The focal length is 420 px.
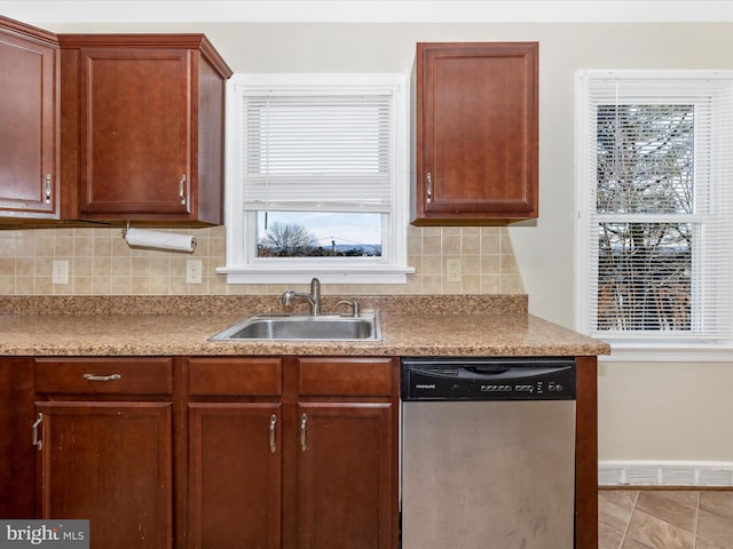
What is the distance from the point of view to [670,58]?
2.21m

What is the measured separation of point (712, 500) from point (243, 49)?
3301 millimetres

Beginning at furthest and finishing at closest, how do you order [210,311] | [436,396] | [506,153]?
1. [210,311]
2. [506,153]
3. [436,396]

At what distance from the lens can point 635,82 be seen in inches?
86.4

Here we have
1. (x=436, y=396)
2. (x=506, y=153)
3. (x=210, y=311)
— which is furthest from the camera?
(x=210, y=311)

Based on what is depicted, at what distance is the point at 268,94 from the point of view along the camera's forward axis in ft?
7.19

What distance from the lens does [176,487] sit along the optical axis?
4.78 ft

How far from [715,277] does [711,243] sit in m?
0.18

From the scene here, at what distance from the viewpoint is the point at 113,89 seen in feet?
5.92

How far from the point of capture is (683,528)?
1902mm

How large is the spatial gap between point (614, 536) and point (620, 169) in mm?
1756

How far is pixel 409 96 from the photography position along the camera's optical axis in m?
2.20

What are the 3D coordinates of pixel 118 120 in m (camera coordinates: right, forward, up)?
(-1.06, 1.81, 0.66)

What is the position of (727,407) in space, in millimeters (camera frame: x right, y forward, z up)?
(1901, 2227, -702)

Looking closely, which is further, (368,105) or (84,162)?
(368,105)

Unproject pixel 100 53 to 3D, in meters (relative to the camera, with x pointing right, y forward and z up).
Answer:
(-1.13, 1.80, 0.94)

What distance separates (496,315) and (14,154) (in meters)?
2.27

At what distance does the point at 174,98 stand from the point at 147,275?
910mm

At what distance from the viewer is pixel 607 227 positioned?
224 centimetres

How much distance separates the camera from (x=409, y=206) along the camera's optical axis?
218 cm

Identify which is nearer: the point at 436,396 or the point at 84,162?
the point at 436,396

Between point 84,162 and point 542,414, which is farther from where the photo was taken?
point 84,162

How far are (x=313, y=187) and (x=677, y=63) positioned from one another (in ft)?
6.58
